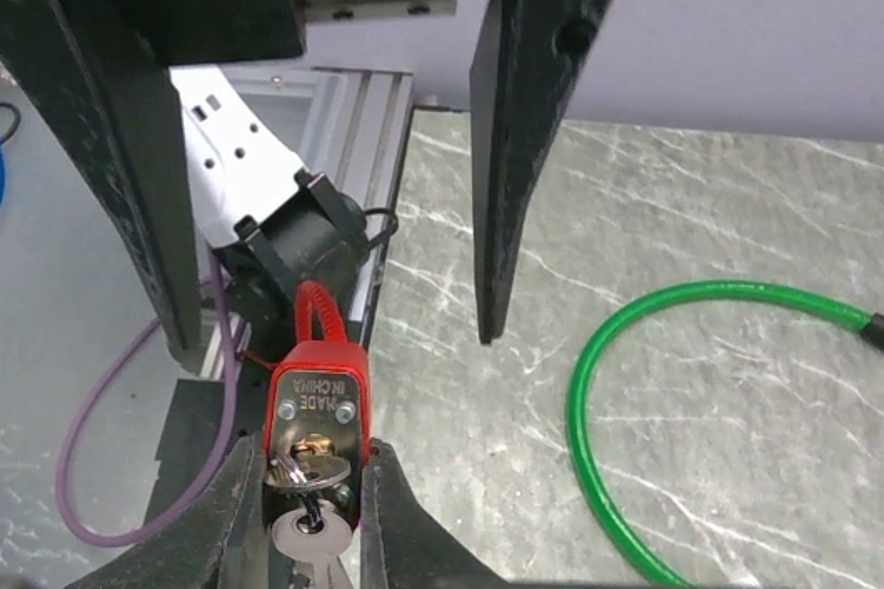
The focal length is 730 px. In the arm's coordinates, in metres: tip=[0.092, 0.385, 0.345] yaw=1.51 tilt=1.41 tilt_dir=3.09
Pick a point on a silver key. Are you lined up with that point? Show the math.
Silver key: at (312, 546)
Going straight down, the gripper lands at: (320, 458)
Offset right in the picture ≈ 0.000 m
Offset up in the picture ≈ -0.022 m
Picture right, in the arm's axes = (cos(yaw), sin(yaw)) = (cos(1.51), sin(1.51)) = (0.061, 0.998)
Picture up, in the arm's axes = (-sin(yaw), cos(yaw)) = (-0.998, 0.061)
Move = offset right × picture right + offset up × picture up = 0.000 × (0.061, 0.998) + (-0.022) × (-0.998, 0.061) = (0.022, -0.001) m
Goal = tip + move = (0.092, 0.385) + (0.022, -0.001) = (0.114, 0.384) m
Length of the move = √(0.022² + (-0.001)²) = 0.022 m
Lined up (within 0.02 m)? 0.022 ≥ 0.02, so no
